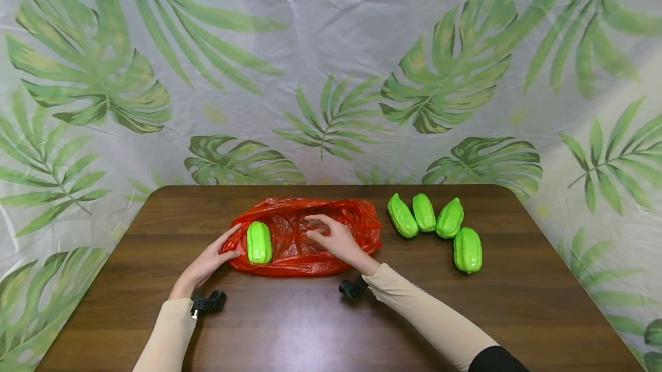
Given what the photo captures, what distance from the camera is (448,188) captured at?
2.350 ft

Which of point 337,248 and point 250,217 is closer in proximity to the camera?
point 337,248

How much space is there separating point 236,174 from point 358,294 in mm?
444

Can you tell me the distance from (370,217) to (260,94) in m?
0.352

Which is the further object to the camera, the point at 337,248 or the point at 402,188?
the point at 402,188

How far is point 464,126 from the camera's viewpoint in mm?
546

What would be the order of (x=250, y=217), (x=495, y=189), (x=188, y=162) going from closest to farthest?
1. (x=250, y=217)
2. (x=188, y=162)
3. (x=495, y=189)

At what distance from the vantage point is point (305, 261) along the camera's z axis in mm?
517

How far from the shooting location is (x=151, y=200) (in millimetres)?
655

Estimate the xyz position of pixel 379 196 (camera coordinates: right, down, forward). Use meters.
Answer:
(0.145, 0.028, 0.683)

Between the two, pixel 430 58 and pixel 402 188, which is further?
pixel 402 188

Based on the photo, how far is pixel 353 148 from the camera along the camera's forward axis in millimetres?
585

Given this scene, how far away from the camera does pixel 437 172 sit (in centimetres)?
67.0

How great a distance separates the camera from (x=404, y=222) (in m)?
0.567

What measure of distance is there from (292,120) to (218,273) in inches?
15.13

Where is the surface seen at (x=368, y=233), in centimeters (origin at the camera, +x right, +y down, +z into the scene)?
(8.7, 10.5, 51.8)

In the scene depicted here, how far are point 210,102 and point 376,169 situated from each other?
41.2cm

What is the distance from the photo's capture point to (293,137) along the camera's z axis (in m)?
0.557

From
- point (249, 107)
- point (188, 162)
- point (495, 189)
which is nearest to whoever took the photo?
point (249, 107)

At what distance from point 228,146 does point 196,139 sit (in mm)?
72

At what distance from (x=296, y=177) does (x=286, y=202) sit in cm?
10.9

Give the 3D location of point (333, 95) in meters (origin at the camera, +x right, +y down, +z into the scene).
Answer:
(0.014, -0.193, 0.473)

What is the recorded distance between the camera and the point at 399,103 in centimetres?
47.7
